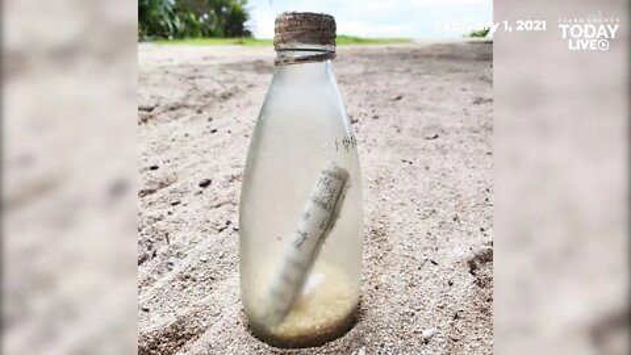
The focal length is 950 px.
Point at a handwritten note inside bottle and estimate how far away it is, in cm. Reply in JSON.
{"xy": [305, 242], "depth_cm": 54.0}
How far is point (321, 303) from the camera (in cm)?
55.0
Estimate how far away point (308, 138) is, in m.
0.55
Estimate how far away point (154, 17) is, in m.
0.72
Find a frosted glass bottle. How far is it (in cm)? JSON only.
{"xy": [303, 203], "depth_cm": 54.2}
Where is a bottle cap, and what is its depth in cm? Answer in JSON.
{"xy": [304, 30], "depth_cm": 52.2}
